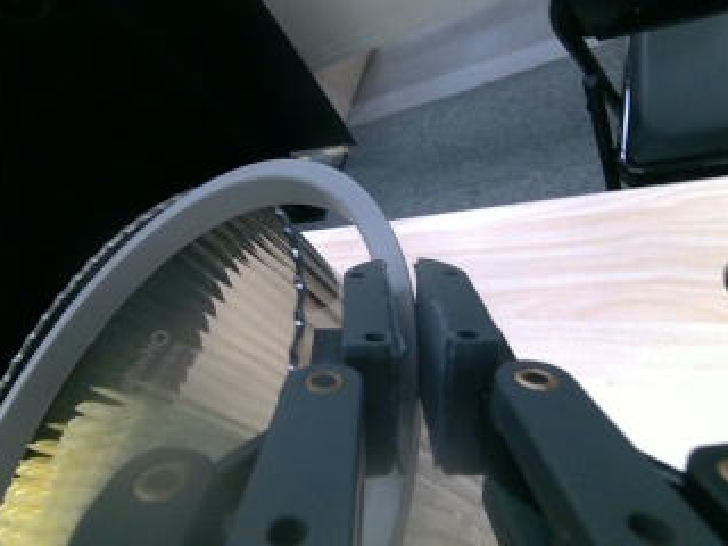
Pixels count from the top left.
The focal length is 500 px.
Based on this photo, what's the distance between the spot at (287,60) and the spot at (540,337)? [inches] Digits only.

49.6

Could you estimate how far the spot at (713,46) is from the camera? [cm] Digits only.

71.0

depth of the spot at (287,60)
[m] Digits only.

1.395

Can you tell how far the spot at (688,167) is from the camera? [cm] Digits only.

65.5

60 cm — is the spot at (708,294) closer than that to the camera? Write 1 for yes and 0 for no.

1

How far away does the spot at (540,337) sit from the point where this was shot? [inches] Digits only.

14.9

